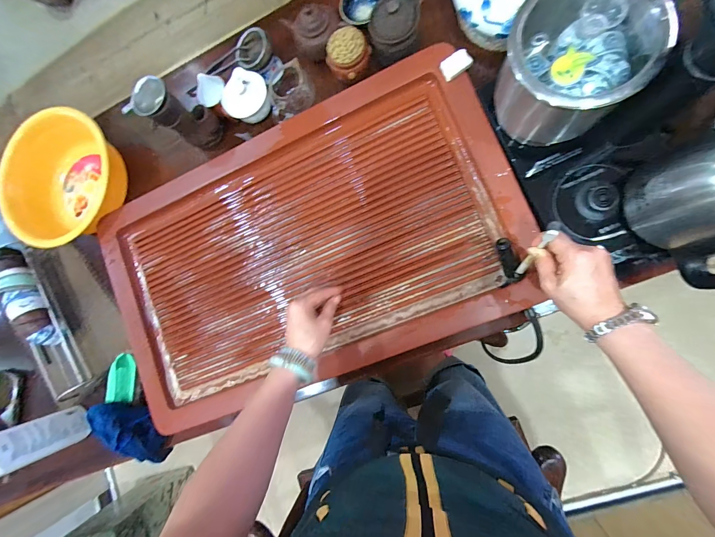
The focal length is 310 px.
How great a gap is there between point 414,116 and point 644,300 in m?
1.035

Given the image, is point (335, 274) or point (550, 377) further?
point (550, 377)

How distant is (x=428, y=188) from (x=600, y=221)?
0.868ft

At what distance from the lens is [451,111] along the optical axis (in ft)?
1.729

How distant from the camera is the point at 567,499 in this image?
1145 mm

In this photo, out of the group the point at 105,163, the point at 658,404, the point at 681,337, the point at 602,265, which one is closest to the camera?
the point at 658,404

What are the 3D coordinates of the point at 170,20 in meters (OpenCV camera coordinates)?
(-0.695, -0.922, 1.156)

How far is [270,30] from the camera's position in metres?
0.608

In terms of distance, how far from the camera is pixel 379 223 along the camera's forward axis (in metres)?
0.563

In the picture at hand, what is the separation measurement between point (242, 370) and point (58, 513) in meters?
1.358

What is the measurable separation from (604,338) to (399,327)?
0.921 ft

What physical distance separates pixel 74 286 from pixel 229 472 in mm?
711

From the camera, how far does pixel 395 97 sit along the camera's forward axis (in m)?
0.559

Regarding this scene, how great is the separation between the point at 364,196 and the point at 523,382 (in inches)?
40.88

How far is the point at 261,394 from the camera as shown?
376 mm

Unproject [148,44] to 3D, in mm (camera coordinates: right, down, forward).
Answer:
(-763, -816, 1134)

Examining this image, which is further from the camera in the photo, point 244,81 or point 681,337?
point 681,337

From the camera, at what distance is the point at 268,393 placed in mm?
377

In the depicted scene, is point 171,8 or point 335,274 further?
point 171,8

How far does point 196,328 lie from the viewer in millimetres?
609

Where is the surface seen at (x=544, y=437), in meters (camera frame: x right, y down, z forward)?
(0.693, 0.625, 1.151)

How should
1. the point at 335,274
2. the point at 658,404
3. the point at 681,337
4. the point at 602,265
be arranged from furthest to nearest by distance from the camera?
1. the point at 681,337
2. the point at 335,274
3. the point at 602,265
4. the point at 658,404

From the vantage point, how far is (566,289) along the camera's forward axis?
1.171ft
